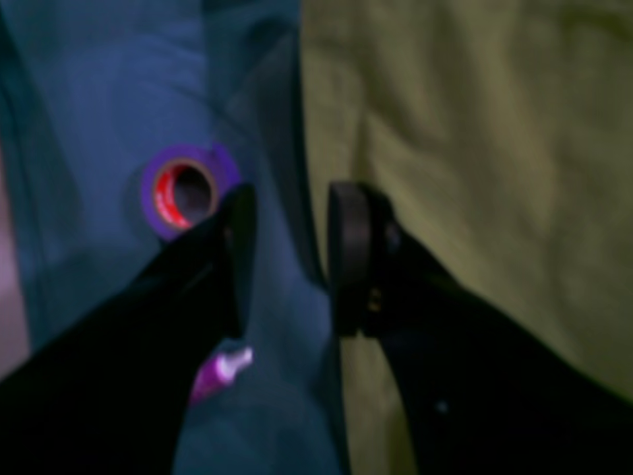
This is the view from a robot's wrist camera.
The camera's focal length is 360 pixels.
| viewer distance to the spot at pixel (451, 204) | 168 millimetres |
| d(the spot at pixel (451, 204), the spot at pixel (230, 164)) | 111 millimetres |
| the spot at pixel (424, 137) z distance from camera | 166 millimetres |
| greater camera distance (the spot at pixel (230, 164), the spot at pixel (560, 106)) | The spot at pixel (230, 164) |
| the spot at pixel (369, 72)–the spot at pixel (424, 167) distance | 51 millimetres |
